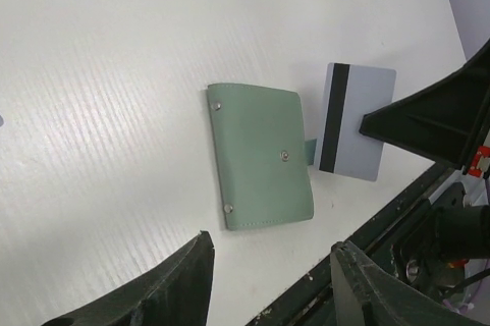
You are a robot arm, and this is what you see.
Question: To centre the credit card at 355,121 in a zoomed-in view, which direction should the image itself be dragged, right or left?
Answer: left

Question: Dragging the credit card at 355,121 to the right in the image: toward the centre or away from the centre?
Answer: away from the centre

